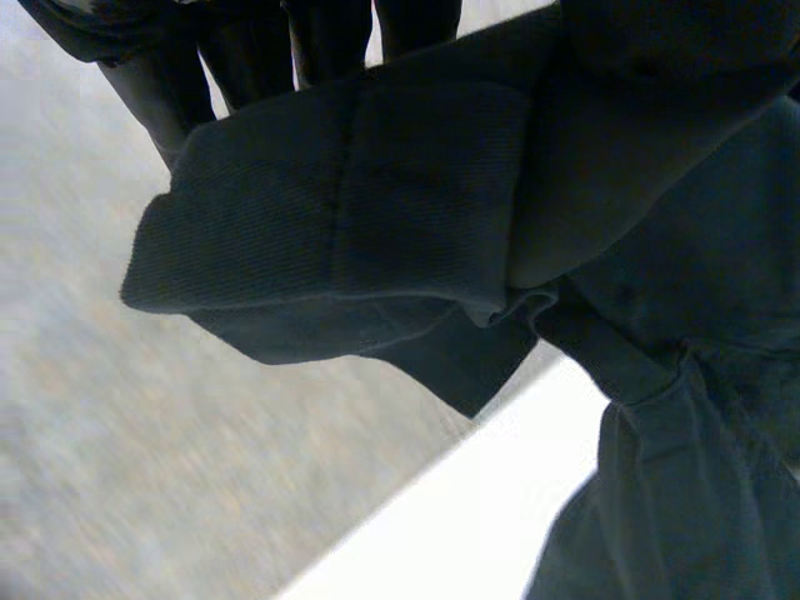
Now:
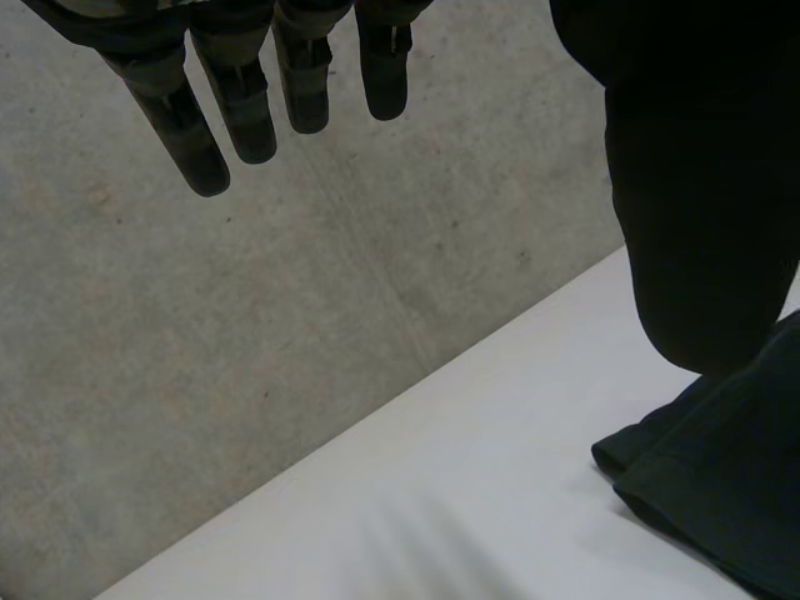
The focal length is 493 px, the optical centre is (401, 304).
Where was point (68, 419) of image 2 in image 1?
[138, 521]
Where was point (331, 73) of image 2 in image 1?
hidden
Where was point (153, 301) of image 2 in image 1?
[211, 405]
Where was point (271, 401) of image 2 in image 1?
[321, 487]
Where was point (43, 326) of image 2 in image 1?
[114, 437]
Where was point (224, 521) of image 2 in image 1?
out of view
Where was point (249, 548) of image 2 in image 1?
out of view
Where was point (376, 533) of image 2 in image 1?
out of view
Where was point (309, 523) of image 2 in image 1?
out of view
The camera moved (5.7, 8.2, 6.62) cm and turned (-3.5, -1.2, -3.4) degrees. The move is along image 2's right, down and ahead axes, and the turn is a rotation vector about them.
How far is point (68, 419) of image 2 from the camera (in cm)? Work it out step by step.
In image 1: (138, 521)
Lens distortion: small
Corrected for the turn = (138, 521) rotated by (3.5, 1.2, 3.4) degrees = (146, 469)
Disparity in x = 146 - 68 = 78 px
Pixels from centre = 146 - 401 = -255 px
Depth = (focal length × move right - pixels from centre × move ahead) / disparity = (493 × 5.7 - (-255) × 6.62) / 78 = (2810.1 - (-1688.1)) / 78 = 4498.2 / 78 = 57.7 cm
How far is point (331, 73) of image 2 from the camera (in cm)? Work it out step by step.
In image 1: hidden, so can't triangulate
Estimated depth ≈ 64.8 cm
